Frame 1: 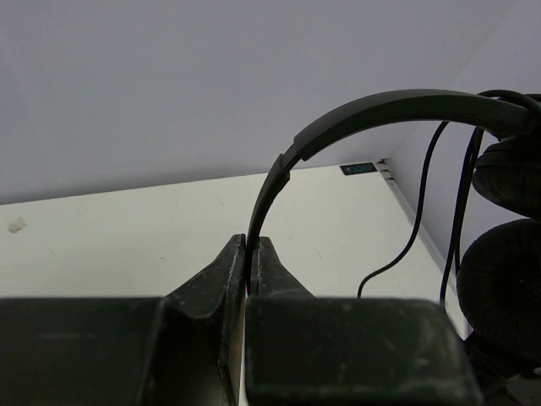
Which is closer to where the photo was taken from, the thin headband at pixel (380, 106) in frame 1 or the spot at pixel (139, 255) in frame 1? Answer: thin headband at pixel (380, 106) in frame 1
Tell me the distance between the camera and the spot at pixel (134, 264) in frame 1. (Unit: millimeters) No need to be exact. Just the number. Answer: 607
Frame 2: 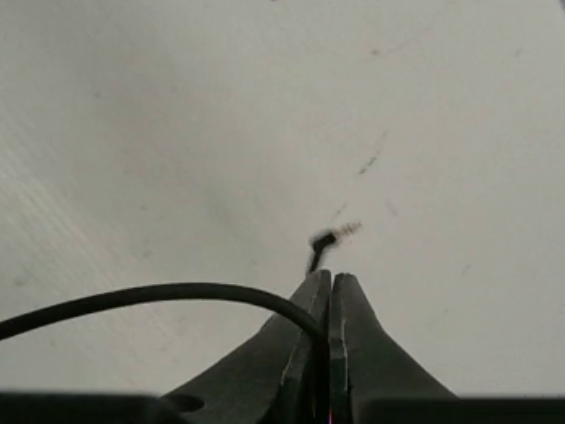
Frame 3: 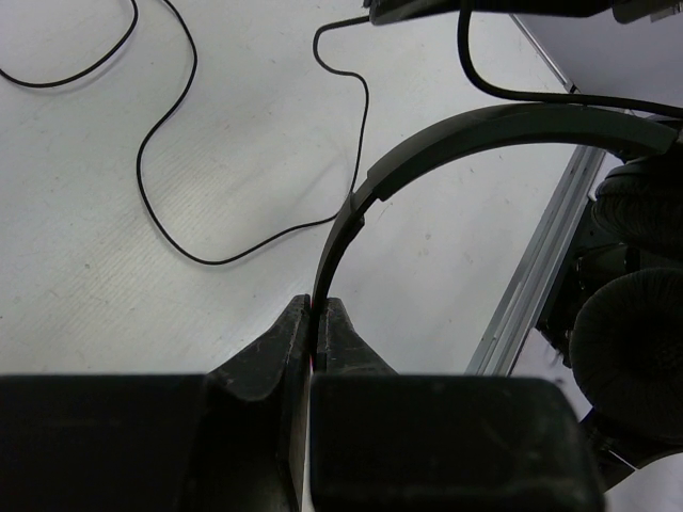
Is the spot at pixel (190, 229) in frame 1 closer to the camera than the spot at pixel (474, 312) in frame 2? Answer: no
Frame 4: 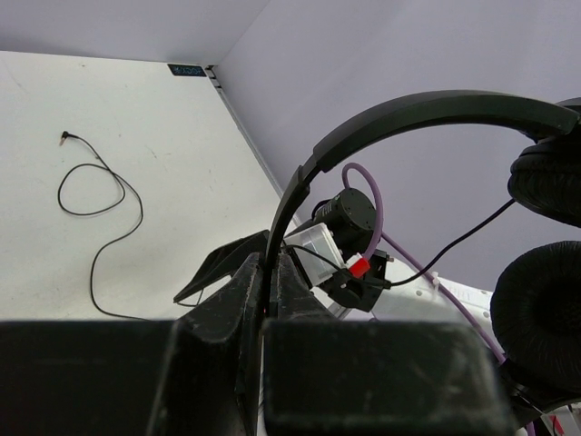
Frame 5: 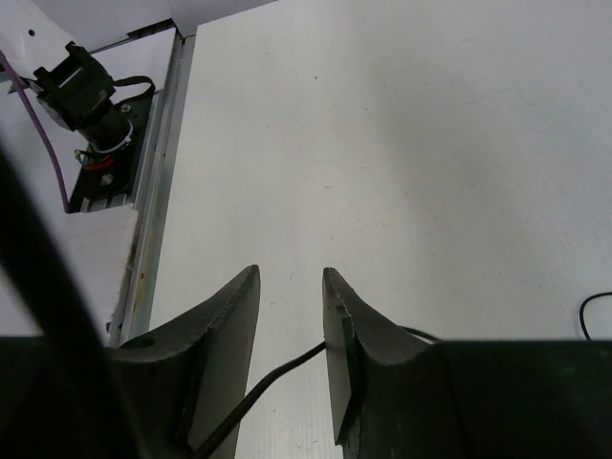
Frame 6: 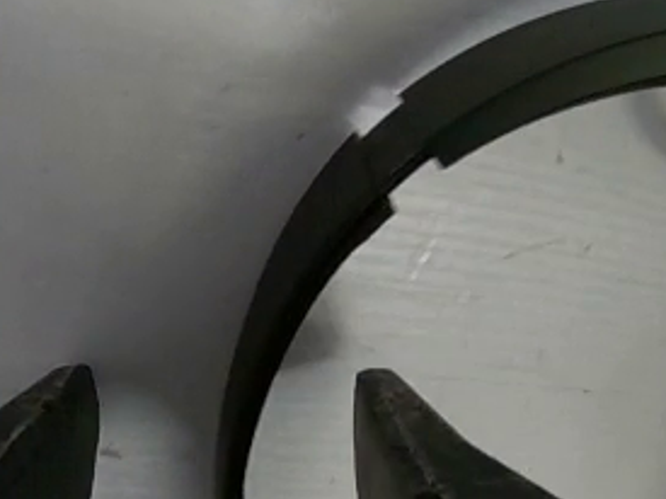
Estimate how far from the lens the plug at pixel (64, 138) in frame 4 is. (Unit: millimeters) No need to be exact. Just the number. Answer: 592
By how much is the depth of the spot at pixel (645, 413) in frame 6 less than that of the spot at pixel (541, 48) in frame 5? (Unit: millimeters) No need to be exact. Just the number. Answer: 262
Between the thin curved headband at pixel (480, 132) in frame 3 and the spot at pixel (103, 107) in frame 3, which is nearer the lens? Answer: thin curved headband at pixel (480, 132) in frame 3
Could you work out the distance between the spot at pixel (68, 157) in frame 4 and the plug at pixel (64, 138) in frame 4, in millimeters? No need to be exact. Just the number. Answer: 37
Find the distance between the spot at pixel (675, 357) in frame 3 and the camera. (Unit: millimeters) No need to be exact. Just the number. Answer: 156
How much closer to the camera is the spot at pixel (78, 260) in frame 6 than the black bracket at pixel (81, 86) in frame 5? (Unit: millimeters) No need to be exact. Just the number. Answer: 312
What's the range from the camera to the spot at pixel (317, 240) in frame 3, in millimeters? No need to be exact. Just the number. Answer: 342
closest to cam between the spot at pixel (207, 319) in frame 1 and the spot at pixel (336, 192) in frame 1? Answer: spot at pixel (207, 319) in frame 1
